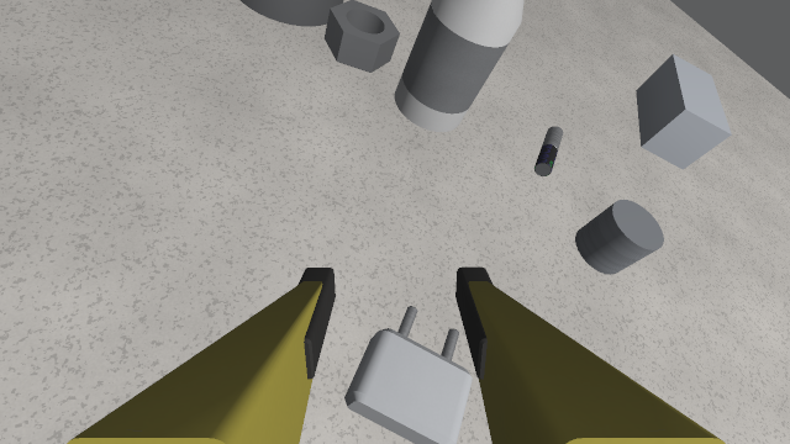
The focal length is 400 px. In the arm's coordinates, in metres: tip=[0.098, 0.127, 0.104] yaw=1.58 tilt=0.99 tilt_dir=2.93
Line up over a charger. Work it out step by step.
Charger: at (411, 386)
Going straight down, the gripper lands at: (348, 344)
Offset right in the image: about 0.018 m
Offset up in the image: about -0.018 m
Image right, in the arm's axes = (cos(yaw), sin(yaw)) = (cos(1.58), sin(1.58)) = (-0.009, 1.000)
Image up, in the arm's axes = (-sin(yaw), cos(yaw)) = (-1.000, -0.009)
Move = offset right * image right + offset up * image up = 0.018 * (-0.009, 1.000) + (-0.018) * (-1.000, -0.009) = (0.018, 0.018) m
Goal = tip + move = (0.098, 0.127) + (0.018, 0.018) = (0.116, 0.145) m
Length of the move = sqrt(0.018^2 + 0.018^2) = 0.025 m
Already lined up (within 0.02 m)? 0.025 >= 0.02, so no
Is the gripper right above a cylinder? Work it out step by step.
Cylinder: at (619, 237)
Going straight down, the gripper lands at: (348, 344)
Offset right in the image: about 0.130 m
Offset up in the image: about 0.059 m
Image right, in the arm's axes = (cos(yaw), sin(yaw)) = (cos(1.58), sin(1.58)) = (-0.009, 1.000)
Image up, in the arm's axes = (-sin(yaw), cos(yaw)) = (-1.000, -0.009)
Move = offset right * image right + offset up * image up = 0.130 * (-0.009, 1.000) + 0.059 * (-1.000, -0.009) = (-0.060, 0.129) m
Goal = tip + move = (0.098, 0.127) + (-0.060, 0.129) = (0.038, 0.256) m
Length of the move = sqrt((-0.060)^2 + 0.129^2) = 0.142 m
Lined up (within 0.02 m)? 0.142 >= 0.02, so no
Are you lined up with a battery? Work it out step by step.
Battery: at (548, 152)
Going straight down, the gripper lands at: (348, 344)
Offset right in the image: about 0.117 m
Offset up in the image: about 0.128 m
Image right, in the arm's axes = (cos(yaw), sin(yaw)) = (cos(1.58), sin(1.58)) = (-0.009, 1.000)
Image up, in the arm's axes = (-sin(yaw), cos(yaw)) = (-1.000, -0.009)
Move = offset right * image right + offset up * image up = 0.117 * (-0.009, 1.000) + 0.128 * (-1.000, -0.009) = (-0.129, 0.116) m
Goal = tip + move = (0.098, 0.127) + (-0.129, 0.116) = (-0.031, 0.243) m
Length of the move = sqrt((-0.129)^2 + 0.116^2) = 0.173 m
Lined up (within 0.02 m)? 0.173 >= 0.02, so no
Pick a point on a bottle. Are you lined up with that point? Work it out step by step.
Bottle: at (454, 59)
Going straight down, the gripper lands at: (348, 344)
Offset right in the image: about 0.035 m
Offset up in the image: about 0.133 m
Image right, in the arm's axes = (cos(yaw), sin(yaw)) = (cos(1.58), sin(1.58)) = (-0.009, 1.000)
Image up, in the arm's axes = (-sin(yaw), cos(yaw)) = (-1.000, -0.009)
Move = offset right * image right + offset up * image up = 0.035 * (-0.009, 1.000) + 0.133 * (-1.000, -0.009) = (-0.133, 0.034) m
Goal = tip + move = (0.098, 0.127) + (-0.133, 0.034) = (-0.035, 0.161) m
Length of the move = sqrt((-0.133)^2 + 0.034^2) = 0.137 m
Lined up (within 0.02 m)? 0.137 >= 0.02, so no
